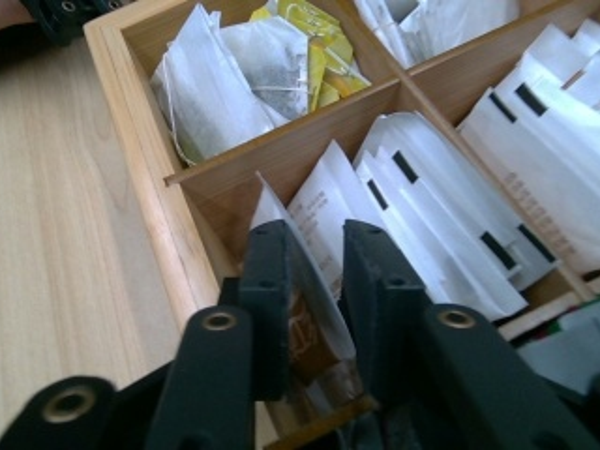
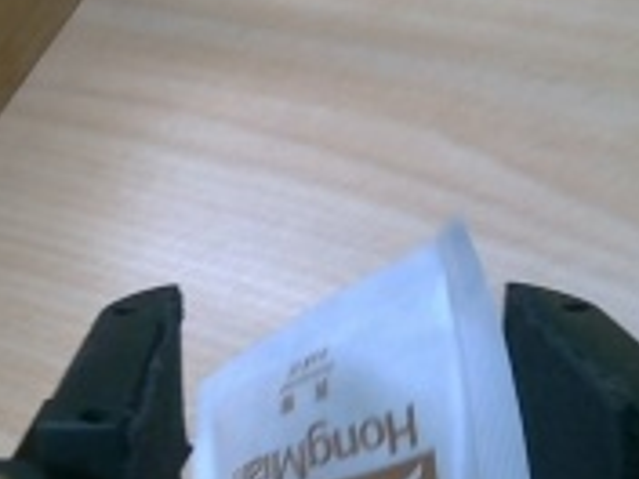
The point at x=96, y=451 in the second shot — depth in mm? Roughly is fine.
It's 70 millimeters away.
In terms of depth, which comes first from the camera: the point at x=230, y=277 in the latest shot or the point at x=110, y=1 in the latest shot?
Looks like the point at x=230, y=277 in the latest shot.
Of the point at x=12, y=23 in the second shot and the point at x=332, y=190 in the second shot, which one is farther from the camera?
The point at x=12, y=23 in the second shot.
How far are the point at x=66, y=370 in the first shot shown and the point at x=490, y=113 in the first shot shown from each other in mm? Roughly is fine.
I get 182 millimeters.
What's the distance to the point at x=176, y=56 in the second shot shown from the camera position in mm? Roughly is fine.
The point at x=176, y=56 in the second shot shown sits about 209 millimeters away.
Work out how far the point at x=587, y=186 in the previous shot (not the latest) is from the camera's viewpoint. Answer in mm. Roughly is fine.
Estimated at 93 millimeters.
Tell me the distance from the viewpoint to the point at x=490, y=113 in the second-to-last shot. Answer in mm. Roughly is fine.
Maybe 107 millimeters.
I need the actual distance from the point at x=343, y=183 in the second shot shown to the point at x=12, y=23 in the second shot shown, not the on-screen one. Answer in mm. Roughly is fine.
Straight line: 101 millimeters.
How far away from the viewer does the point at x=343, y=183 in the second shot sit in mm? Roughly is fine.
Roughly 176 millimeters.
